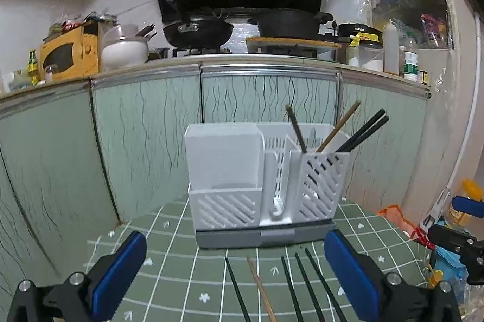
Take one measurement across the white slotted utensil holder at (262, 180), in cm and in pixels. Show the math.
True size ≈ 20.0 cm
Edges: (266, 122), (272, 246)
Size in pixels = √((272 − 266)² + (246 − 122)²) = 124 px
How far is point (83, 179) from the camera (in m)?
0.68
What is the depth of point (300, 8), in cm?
87.3
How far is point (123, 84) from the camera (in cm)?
65.1
